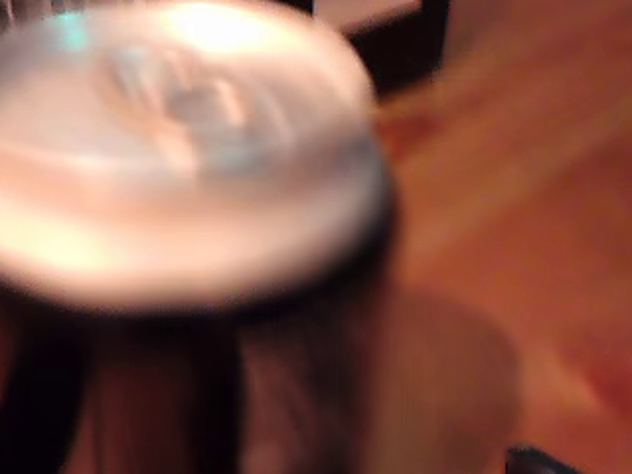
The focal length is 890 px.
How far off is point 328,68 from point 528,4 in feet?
1.26

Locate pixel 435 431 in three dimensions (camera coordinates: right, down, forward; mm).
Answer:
(29, 48, 222)

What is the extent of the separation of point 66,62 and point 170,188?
3.2cm

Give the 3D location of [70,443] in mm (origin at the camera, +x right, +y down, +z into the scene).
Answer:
(-28, 23, 98)

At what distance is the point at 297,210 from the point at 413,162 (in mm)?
240

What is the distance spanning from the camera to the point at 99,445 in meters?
0.10

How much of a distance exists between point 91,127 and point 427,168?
24.0cm

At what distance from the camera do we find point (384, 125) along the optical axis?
356mm

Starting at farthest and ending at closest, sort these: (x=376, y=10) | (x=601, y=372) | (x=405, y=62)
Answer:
(x=405, y=62), (x=376, y=10), (x=601, y=372)

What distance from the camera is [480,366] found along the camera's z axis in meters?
0.24

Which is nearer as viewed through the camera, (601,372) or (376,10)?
(601,372)

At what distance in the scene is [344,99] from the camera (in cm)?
11.0

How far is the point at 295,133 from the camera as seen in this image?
0.332ft

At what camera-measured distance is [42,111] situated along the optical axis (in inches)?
3.97

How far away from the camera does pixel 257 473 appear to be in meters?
0.11

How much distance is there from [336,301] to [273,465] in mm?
22

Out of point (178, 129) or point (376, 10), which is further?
point (376, 10)

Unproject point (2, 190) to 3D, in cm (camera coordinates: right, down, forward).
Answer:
(-3.2, -0.5, 9.0)

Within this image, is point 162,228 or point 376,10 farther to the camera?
point 376,10

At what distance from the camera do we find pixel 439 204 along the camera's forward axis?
310 millimetres

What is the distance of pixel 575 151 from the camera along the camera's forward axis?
347 mm

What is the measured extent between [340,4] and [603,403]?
16.8 cm

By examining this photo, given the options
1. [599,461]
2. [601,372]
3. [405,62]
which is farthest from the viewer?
[405,62]
